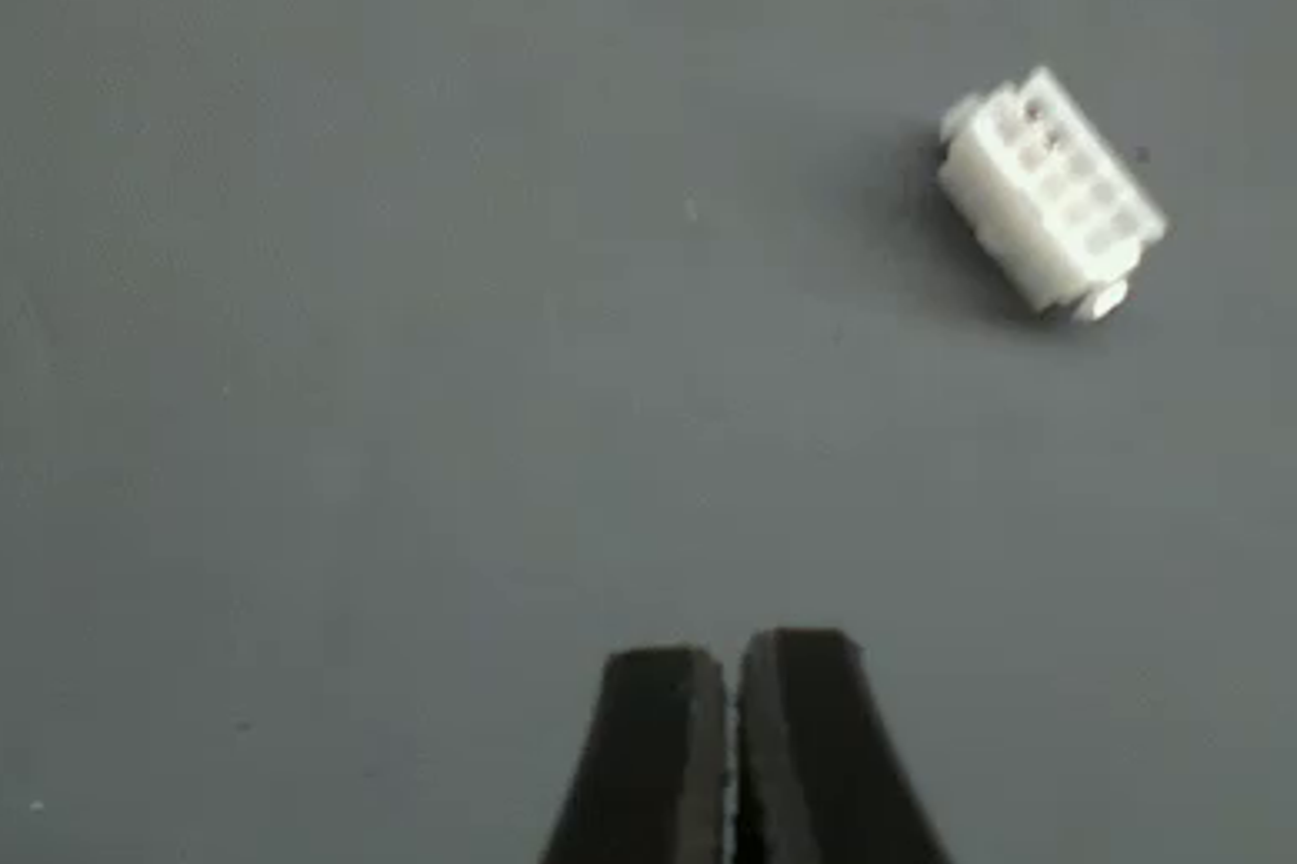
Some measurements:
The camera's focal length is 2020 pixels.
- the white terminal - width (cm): 2.9
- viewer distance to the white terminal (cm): 24.2
